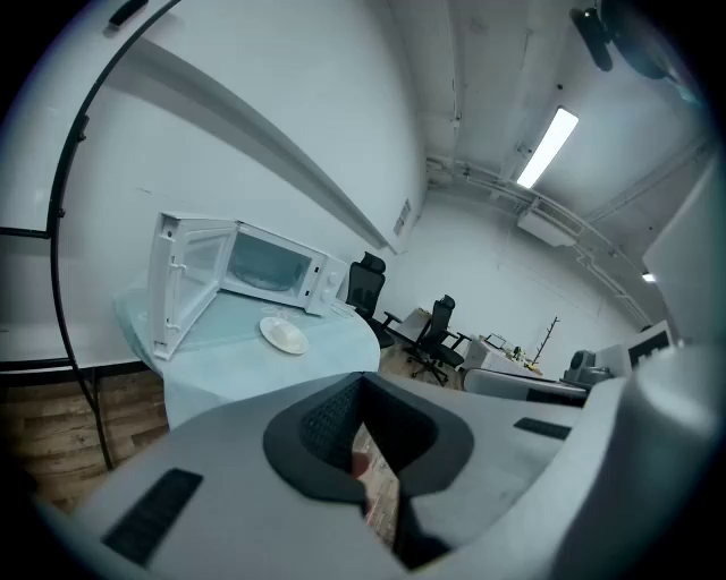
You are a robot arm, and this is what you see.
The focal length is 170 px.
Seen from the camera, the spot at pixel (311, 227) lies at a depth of 125cm.
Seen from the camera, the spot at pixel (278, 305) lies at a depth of 64cm.
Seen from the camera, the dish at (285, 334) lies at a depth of 47cm.
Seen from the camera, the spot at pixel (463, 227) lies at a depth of 259cm.
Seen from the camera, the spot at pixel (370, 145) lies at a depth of 113cm.
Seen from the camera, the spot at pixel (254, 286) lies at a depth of 57cm.
